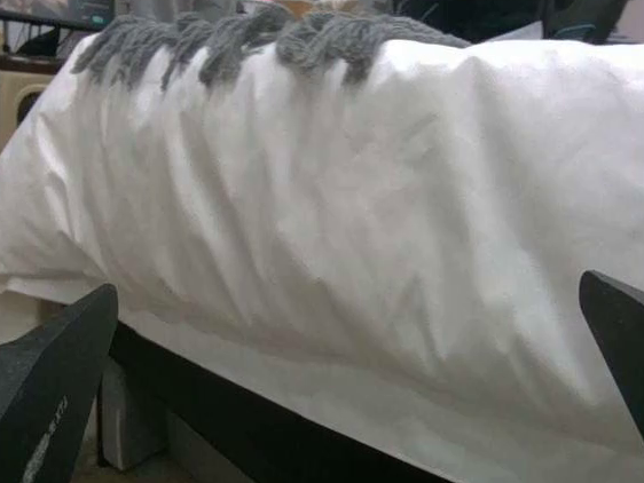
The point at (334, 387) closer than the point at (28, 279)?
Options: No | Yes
Yes

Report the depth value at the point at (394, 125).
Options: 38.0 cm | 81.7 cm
38.0 cm

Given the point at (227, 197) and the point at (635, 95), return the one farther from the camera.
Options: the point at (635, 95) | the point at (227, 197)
the point at (227, 197)

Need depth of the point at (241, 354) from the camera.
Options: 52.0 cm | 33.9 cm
52.0 cm

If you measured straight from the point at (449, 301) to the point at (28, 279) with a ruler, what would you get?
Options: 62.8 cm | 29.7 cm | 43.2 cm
62.8 cm

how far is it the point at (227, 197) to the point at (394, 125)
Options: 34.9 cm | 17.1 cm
17.1 cm

